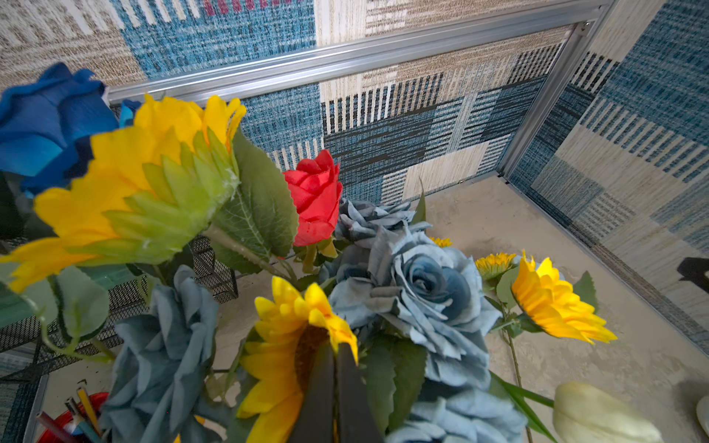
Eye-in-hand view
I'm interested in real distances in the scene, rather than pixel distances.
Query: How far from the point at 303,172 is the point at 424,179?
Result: 21.9 inches.
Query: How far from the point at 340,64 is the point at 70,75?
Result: 11.5 inches.
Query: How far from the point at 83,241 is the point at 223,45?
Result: 11.9 inches.
